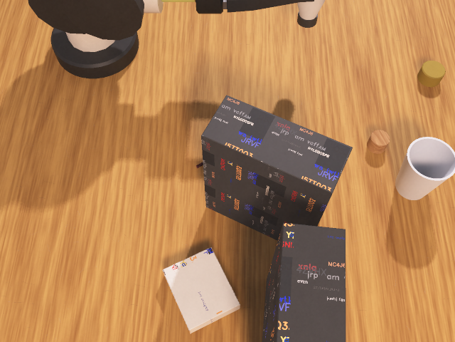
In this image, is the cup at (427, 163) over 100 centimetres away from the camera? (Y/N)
N
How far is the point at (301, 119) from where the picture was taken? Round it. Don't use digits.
Seventy-nine centimetres
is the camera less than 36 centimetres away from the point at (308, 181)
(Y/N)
N
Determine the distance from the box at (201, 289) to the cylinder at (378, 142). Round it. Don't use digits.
Thirty-four centimetres
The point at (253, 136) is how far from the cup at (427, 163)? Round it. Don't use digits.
Thirty-one centimetres
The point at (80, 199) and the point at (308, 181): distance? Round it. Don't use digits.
Thirty-six centimetres
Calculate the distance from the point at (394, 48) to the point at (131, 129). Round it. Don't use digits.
Forty-seven centimetres
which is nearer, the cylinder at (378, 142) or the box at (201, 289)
The box
